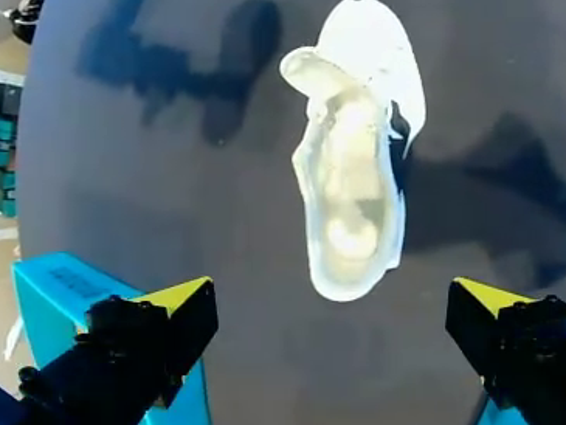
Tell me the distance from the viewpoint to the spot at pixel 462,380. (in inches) 12.8 inches
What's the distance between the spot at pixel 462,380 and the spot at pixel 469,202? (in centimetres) 22.9 centimetres
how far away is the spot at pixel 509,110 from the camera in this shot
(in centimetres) 27.0 centimetres
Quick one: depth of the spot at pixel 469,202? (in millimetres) 301 millimetres
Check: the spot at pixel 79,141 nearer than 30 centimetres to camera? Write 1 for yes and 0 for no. 0
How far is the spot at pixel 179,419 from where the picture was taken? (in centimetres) 40.6 centimetres
